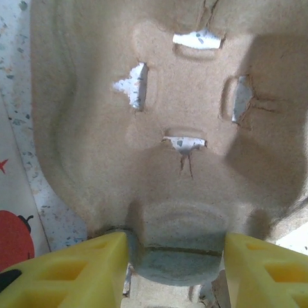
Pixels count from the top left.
which is nearer, the surface at <228, 230> or the carrier at <185, 96> The surface at <228, 230>
which is nearer, the surface at <0, 264> or the surface at <301, 101> The surface at <301, 101>
which is nearer, the surface at <145, 150> or the surface at <248, 238> The surface at <248, 238>
which is nearer, the surface at <296, 198> or the surface at <185, 62> The surface at <296, 198>
